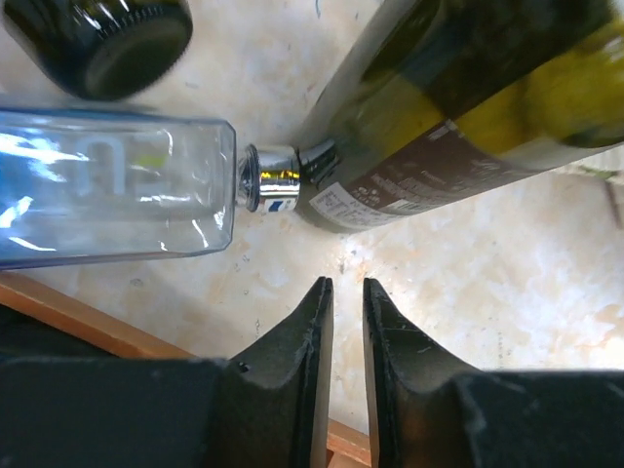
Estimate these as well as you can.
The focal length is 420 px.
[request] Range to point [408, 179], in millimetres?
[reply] Point [408, 179] sits about 140 millimetres away.
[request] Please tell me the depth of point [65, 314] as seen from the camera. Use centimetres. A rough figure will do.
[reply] Depth: 18 centimetres.
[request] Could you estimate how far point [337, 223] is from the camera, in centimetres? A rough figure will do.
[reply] It's roughly 23 centimetres from the lens.
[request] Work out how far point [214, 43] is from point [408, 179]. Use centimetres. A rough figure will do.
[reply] Just about 18 centimetres.
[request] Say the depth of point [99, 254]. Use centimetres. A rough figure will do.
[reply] Point [99, 254] sits about 18 centimetres away.
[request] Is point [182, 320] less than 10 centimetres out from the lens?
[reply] no
